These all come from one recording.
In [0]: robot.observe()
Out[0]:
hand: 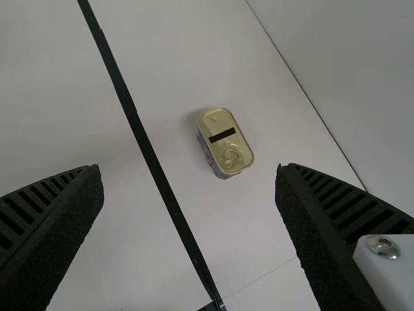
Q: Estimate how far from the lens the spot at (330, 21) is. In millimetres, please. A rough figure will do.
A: 382
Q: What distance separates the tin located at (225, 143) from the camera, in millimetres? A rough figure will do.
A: 375
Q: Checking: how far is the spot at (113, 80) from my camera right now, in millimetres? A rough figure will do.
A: 428
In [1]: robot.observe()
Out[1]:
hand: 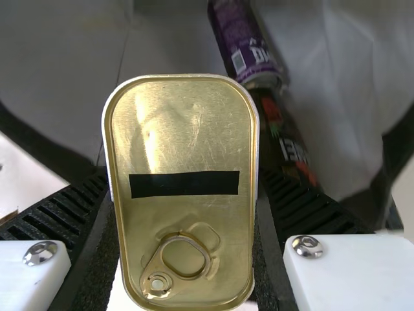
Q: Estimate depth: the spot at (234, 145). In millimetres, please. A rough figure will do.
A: 92
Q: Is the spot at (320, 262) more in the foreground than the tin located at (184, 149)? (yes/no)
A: yes
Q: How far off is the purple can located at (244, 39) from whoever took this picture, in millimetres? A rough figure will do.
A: 283
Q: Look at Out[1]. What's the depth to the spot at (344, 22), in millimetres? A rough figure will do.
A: 328
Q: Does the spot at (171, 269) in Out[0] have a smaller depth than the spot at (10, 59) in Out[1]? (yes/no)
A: yes
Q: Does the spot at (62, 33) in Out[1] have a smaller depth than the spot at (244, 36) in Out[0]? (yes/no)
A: yes
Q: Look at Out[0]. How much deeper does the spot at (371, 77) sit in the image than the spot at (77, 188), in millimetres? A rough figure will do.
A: 262
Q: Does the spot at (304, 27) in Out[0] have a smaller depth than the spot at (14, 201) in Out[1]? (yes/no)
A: no
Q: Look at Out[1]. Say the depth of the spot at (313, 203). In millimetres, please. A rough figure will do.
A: 86
